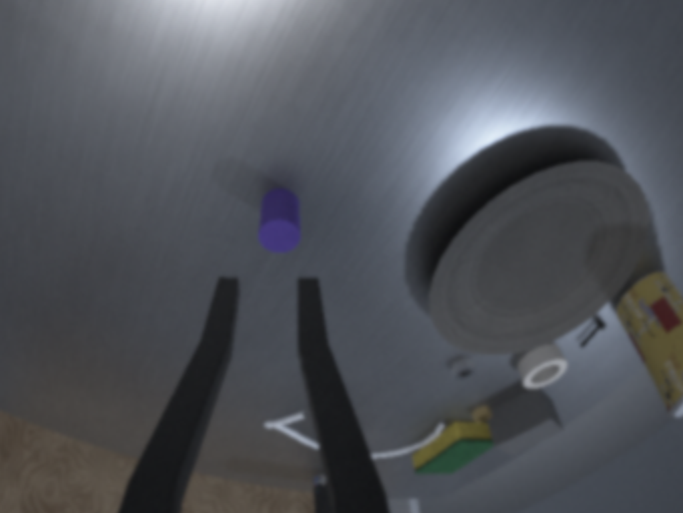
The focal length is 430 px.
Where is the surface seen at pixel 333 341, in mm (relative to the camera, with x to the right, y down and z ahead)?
(-6, 68, 335)

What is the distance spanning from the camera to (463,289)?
0.972 ft

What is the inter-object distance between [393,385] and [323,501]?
240 mm

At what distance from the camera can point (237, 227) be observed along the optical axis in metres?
0.253

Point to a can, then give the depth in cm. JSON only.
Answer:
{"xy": [671, 343], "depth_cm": 27.9}

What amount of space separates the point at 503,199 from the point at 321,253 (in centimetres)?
11.8

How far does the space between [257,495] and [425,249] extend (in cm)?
67.1

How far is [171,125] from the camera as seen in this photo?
0.670 feet

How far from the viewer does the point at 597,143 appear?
0.777 ft

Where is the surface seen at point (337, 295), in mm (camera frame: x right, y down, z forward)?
(-3, 28, 300)

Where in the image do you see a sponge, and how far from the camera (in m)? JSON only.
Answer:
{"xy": [453, 447], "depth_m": 0.447}

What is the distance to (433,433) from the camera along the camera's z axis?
18.52 inches

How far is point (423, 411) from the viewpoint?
0.433m

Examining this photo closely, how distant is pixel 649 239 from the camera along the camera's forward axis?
302mm

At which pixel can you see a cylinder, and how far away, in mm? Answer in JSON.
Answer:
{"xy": [279, 221], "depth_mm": 216}

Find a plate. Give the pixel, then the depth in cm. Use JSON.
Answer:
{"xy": [539, 259], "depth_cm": 29.3}

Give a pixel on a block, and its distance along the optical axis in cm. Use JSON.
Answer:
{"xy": [523, 421], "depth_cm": 41.9}

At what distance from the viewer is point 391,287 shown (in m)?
0.300
